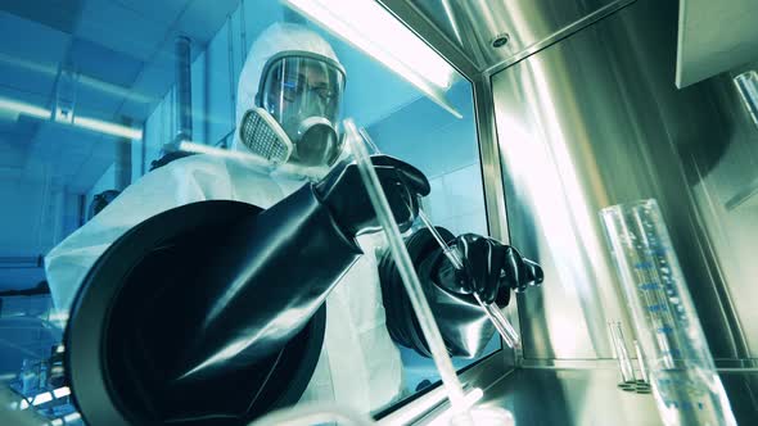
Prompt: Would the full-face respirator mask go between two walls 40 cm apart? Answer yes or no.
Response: Yes

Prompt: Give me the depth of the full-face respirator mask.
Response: I'd say 65.5 cm.

